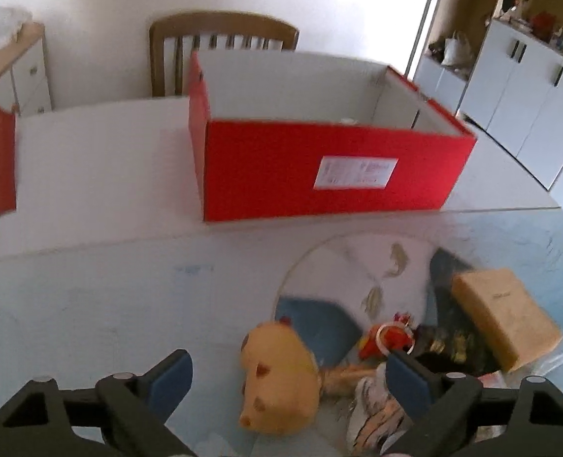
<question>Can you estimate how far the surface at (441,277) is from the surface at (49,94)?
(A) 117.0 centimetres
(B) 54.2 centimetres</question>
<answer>A</answer>
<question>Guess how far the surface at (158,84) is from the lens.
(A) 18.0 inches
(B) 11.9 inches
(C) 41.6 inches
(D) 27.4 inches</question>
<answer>C</answer>
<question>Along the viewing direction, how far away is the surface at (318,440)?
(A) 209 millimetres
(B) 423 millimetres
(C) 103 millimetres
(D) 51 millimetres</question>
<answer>A</answer>
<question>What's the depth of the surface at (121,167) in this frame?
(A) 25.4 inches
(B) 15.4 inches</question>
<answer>B</answer>
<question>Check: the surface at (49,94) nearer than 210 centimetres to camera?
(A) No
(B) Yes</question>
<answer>B</answer>
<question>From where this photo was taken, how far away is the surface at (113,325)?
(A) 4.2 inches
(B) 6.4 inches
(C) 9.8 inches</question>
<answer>C</answer>
